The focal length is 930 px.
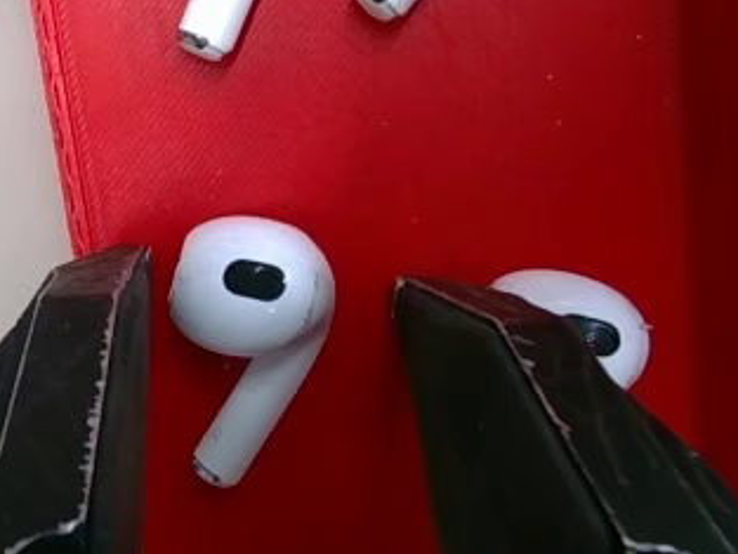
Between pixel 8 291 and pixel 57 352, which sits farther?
pixel 8 291

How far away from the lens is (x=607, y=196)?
0.359 ft

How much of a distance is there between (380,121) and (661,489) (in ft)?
0.166

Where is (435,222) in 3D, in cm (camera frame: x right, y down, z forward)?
(0.7, -0.6, 10.7)

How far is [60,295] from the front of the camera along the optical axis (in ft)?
0.292

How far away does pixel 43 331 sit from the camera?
0.271 ft

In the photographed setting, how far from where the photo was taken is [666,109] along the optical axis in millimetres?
109

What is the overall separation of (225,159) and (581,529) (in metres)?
0.055

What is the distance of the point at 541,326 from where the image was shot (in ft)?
0.295

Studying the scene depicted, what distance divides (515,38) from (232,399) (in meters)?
0.050

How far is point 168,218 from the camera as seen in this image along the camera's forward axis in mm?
103

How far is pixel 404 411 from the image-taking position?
11.0 centimetres

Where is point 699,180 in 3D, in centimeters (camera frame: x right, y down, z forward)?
(3.5, -1.1, 10.8)

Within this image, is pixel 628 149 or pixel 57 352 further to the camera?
pixel 628 149

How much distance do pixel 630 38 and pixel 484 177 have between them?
2.2 centimetres

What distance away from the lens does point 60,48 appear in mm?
98
